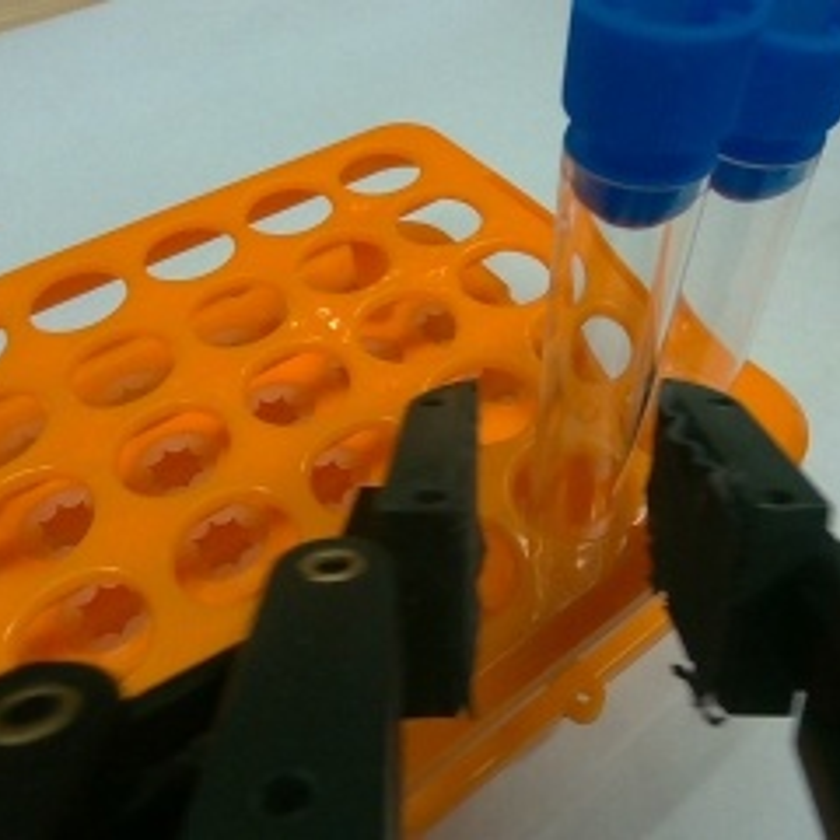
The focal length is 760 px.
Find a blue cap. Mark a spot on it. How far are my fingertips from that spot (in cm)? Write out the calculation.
Where the fingertips would meet: at (562, 471), depth ~ 11.4 cm
Blue cap: at (659, 50), depth ~ 5.8 cm
Forward = object depth - fingertip depth = 5.8 - 11.4 = -5.6 cm
Right of the fingertips ~ 0.3 cm
Down from the fingertips ~ -3.6 cm
Total distance = sqrt(forward**2 + right**2 + down**2) = sqrt((-5.6)**2 + 0.3**2 + (-3.6)**2) = 6.7 cm
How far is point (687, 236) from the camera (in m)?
0.074
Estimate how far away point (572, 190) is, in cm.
7.3
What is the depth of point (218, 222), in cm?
15.9
